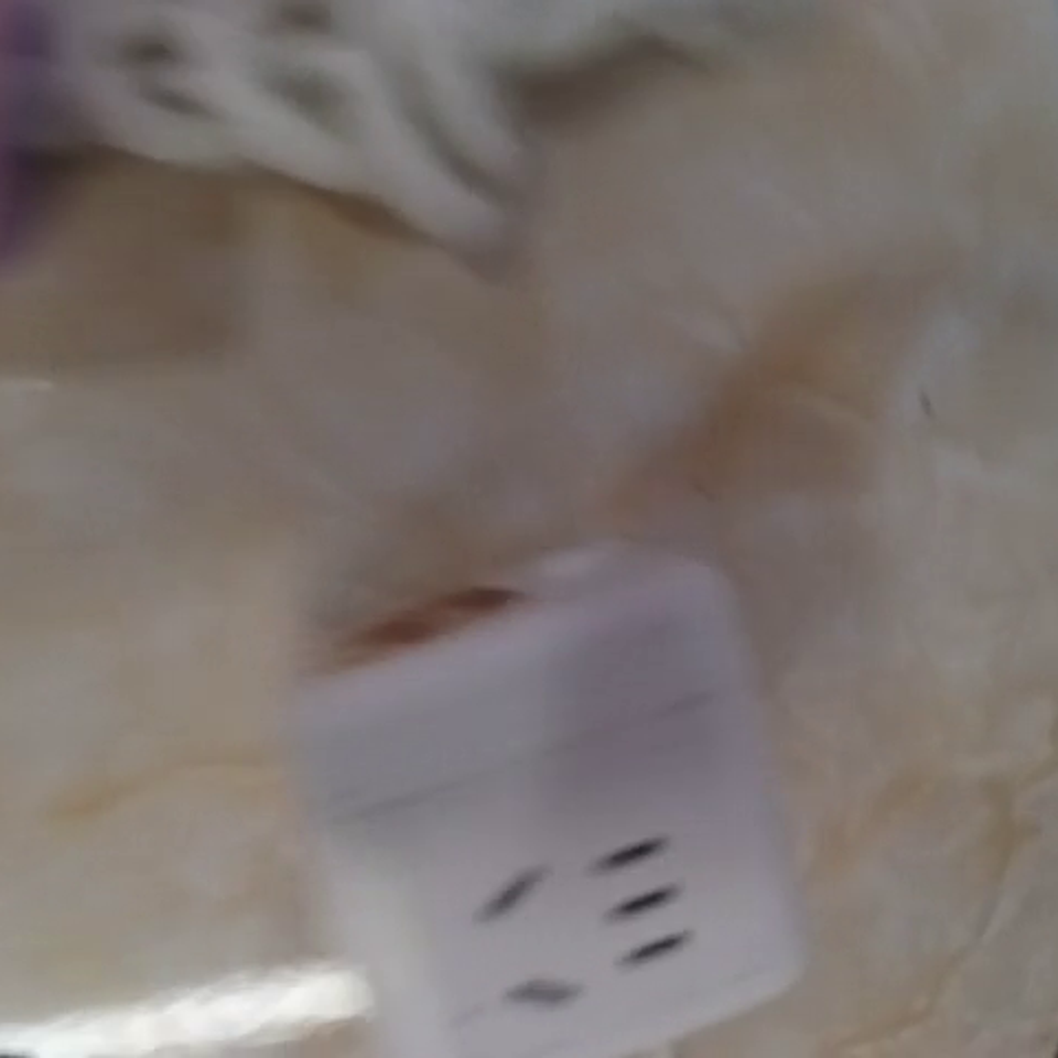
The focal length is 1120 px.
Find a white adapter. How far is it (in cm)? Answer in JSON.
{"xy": [549, 832], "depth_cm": 12.5}
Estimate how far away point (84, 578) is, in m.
0.17
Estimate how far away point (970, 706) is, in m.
0.20
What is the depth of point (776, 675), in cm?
19.5
